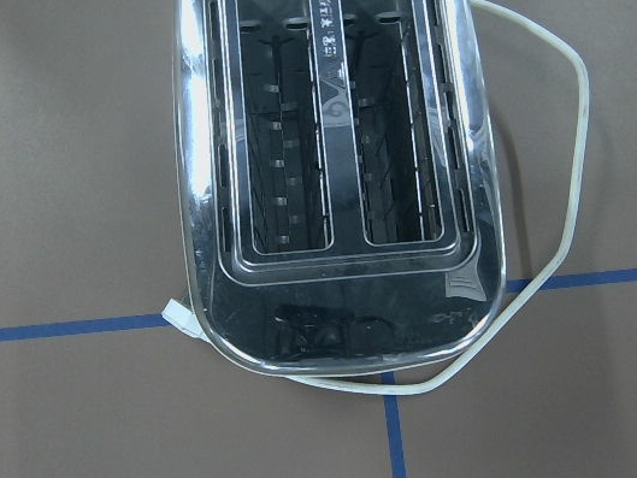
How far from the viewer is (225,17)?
0.942 feet

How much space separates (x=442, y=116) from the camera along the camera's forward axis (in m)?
0.28

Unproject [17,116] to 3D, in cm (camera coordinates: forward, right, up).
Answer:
(46.6, -25.1, 10.2)

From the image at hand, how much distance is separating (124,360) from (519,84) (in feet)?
1.31

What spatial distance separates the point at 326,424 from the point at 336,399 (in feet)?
0.07

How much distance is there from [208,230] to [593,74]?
15.50 inches

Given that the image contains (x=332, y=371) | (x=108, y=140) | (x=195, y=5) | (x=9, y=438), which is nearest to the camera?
(x=332, y=371)

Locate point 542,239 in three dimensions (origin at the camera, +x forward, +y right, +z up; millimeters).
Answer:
(457, 183, 0)

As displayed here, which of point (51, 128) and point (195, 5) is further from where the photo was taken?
point (51, 128)

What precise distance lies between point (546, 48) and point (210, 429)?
425 millimetres

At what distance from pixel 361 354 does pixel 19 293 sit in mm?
313

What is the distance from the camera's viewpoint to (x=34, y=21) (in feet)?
1.59

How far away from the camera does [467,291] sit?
25.9cm

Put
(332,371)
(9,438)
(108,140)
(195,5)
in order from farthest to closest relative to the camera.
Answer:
(108,140) → (9,438) → (195,5) → (332,371)

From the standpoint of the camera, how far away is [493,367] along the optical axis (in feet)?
1.42

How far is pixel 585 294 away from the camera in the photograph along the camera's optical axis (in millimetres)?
448

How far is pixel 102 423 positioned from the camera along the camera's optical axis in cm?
41.8

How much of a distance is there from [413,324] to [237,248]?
0.09 meters

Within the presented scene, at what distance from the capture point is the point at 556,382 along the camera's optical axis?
0.43 metres

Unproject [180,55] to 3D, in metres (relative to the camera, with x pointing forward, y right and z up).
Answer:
(0.283, -0.070, 0.092)

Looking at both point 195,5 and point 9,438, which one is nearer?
point 195,5

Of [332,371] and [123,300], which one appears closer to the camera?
[332,371]

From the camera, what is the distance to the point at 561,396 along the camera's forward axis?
43.1 cm
